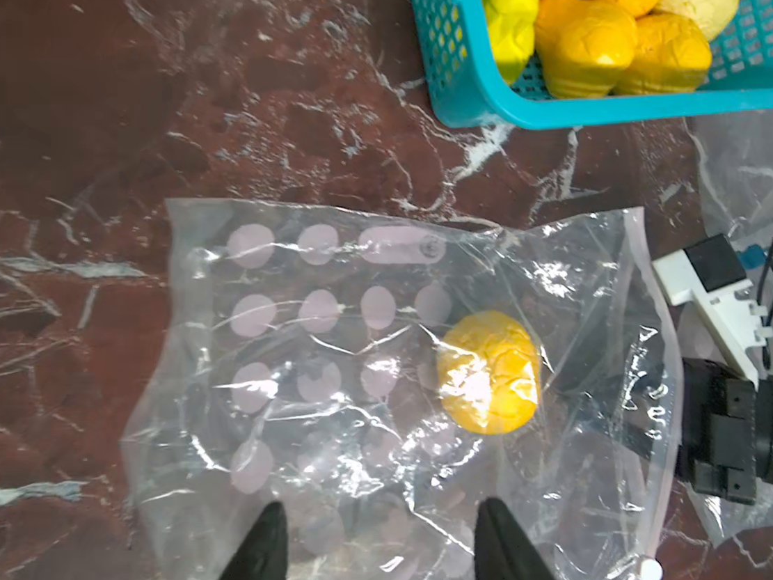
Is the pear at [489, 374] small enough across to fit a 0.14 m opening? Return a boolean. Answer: True
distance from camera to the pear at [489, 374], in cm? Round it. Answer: The pear at [489, 374] sits about 27 cm away.
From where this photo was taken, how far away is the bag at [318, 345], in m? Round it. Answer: Roughly 0.29 m from the viewpoint.
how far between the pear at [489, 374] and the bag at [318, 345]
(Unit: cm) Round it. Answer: Straight line: 10 cm.
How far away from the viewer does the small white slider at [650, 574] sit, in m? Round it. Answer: It's roughly 0.30 m from the lens.
